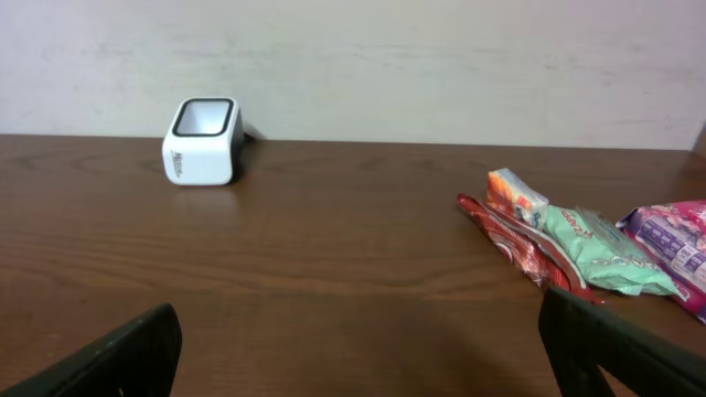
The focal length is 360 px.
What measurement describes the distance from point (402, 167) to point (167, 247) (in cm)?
32.7

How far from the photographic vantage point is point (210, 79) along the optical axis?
0.564 metres

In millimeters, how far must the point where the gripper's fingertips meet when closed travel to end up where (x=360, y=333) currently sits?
202

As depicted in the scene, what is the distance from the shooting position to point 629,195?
18.49 inches

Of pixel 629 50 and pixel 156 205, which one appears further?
pixel 629 50

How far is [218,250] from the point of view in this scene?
0.364m

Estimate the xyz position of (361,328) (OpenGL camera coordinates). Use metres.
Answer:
(0.009, -0.105, -0.287)

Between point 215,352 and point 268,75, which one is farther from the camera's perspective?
point 268,75

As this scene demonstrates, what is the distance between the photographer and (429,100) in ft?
1.862

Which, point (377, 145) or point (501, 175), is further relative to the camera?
point (377, 145)

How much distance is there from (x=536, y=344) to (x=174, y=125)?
47.3 cm

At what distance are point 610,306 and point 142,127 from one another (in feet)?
2.259

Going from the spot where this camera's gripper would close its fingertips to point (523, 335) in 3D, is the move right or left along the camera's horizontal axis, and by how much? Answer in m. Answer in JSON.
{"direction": "right", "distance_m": 0.138}

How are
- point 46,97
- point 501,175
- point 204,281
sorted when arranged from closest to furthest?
1. point 204,281
2. point 501,175
3. point 46,97

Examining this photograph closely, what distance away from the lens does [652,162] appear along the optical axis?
557 mm

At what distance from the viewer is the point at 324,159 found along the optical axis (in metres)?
0.551

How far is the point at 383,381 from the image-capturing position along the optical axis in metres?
0.250

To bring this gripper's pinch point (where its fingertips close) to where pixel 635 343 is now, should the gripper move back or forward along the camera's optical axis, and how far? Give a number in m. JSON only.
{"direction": "back", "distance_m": 0.030}

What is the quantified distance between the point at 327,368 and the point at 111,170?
0.447m

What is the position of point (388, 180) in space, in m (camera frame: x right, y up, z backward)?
(0.054, 0.023, -0.498)

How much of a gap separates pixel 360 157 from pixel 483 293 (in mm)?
301

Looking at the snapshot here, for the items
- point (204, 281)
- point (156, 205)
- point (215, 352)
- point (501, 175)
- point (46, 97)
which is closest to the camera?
point (215, 352)

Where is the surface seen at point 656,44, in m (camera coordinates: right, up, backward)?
(0.444, 0.220, -0.513)

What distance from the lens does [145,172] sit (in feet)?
1.667

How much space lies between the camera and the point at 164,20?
522 mm

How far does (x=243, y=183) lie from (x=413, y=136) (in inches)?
11.33

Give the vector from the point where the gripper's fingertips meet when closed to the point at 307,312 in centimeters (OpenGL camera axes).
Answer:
(-3.5, -6.2, -20.5)
